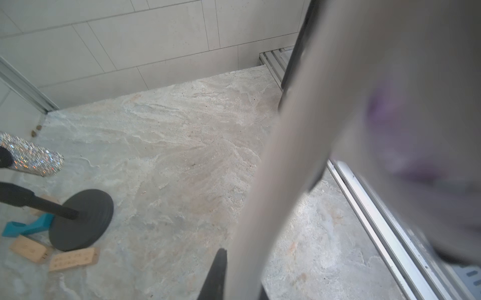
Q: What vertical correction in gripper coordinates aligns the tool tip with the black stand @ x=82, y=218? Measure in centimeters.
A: down: 15.8 centimeters
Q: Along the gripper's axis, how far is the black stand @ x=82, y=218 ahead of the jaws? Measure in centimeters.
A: around 18.0 centimeters
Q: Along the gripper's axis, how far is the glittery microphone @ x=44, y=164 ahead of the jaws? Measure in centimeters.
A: around 14.8 centimeters
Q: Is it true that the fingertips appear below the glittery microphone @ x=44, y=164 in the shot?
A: yes
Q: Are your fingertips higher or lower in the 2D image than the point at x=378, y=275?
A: higher
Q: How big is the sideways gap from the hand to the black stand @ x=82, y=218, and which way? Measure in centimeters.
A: left: 29.4 centimeters
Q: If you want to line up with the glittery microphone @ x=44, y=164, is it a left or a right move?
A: left
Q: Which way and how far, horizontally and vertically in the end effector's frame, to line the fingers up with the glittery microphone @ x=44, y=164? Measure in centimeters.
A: left: 27.1 centimeters and down: 2.8 centimeters
